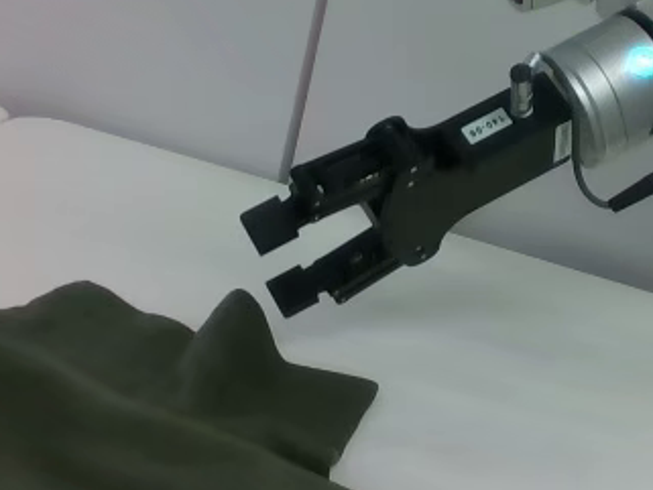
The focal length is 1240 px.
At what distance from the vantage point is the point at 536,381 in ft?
1.986

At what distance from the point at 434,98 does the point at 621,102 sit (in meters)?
0.279

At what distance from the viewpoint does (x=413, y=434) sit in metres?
0.525

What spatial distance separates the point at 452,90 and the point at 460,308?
18.1cm

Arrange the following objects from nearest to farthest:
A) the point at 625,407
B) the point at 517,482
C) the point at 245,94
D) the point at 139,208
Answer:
the point at 517,482 < the point at 625,407 < the point at 139,208 < the point at 245,94

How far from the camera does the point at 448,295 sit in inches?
27.25

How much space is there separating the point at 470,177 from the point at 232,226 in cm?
22.1

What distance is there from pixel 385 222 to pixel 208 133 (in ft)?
1.068

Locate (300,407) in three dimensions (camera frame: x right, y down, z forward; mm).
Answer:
(-11, 66, 510)

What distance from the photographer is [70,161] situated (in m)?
0.779

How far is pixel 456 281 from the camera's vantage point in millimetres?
718

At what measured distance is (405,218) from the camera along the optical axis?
55.1 centimetres

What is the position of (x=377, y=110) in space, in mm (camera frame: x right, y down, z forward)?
(33, -89, 814)

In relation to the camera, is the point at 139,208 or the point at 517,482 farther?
the point at 139,208

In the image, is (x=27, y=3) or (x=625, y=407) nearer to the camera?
(x=625, y=407)

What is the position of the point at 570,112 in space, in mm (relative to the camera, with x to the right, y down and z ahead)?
(107, -58, 538)

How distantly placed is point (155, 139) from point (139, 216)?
15.9cm

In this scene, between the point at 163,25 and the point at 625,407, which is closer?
the point at 625,407

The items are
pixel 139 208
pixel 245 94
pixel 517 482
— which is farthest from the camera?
pixel 245 94

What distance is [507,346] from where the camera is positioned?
0.641 meters

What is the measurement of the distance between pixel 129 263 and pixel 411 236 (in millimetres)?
160

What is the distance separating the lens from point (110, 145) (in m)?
0.831

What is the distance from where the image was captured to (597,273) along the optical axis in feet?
2.639
